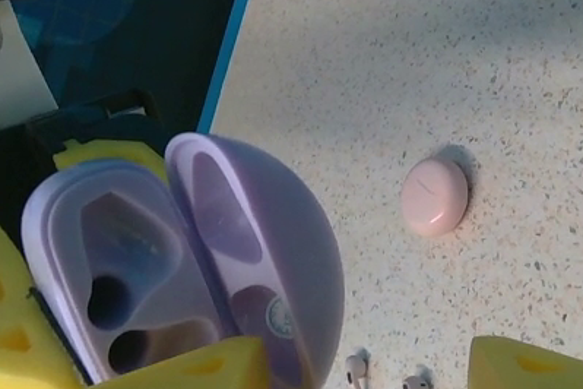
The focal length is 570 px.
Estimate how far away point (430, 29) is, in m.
0.414
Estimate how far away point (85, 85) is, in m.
0.715
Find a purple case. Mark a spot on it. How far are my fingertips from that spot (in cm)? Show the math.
Where the fingertips would meet: pixel (367, 363), depth ≈ 9.3 cm
Purple case: pixel (149, 272), depth ≈ 9.0 cm
Forward = object depth - fingertip depth = 9.0 - 9.3 = -0.3 cm
Right of the fingertips ≈ -3.5 cm
Down from the fingertips ≈ -1.5 cm
Distance = √(forward² + right² + down²) = √((-0.3)² + (-3.5)² + (-1.5)²) = 3.8 cm
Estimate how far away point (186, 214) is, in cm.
9.7
